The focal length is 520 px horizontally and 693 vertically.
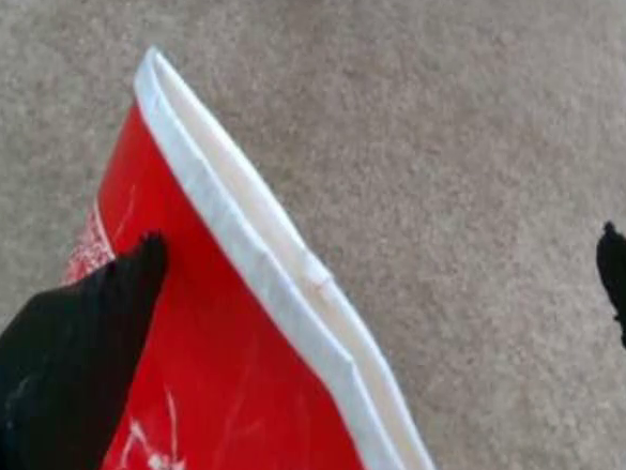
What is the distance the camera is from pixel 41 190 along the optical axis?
8.11 inches

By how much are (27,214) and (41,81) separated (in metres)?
0.050

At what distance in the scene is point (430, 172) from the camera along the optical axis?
0.889 ft

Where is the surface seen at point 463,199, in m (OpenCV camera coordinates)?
(0.079, -0.014, 0.270)

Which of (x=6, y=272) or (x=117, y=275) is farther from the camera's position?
(x=6, y=272)

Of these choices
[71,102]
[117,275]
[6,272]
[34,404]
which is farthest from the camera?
[71,102]

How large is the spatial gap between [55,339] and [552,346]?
22.6 centimetres

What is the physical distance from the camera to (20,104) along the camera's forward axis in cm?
21.9

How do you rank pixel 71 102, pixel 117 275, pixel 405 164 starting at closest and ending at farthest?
pixel 117 275, pixel 71 102, pixel 405 164

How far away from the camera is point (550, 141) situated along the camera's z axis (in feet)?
1.021

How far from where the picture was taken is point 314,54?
282 millimetres

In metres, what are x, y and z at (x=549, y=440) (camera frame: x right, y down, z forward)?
(0.105, 0.068, 0.224)

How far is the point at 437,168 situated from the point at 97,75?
0.547ft

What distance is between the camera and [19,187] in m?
0.204

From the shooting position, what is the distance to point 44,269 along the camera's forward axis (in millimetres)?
194

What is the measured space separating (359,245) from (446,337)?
0.165ft

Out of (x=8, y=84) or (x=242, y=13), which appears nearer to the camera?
(x=8, y=84)

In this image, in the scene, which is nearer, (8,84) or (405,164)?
(8,84)

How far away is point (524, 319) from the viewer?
24.7cm

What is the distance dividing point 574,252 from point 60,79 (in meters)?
0.261

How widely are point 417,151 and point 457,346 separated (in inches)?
3.31

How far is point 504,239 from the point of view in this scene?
10.47 inches

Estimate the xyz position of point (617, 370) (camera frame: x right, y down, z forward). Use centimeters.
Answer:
(15.2, 5.1, 25.0)
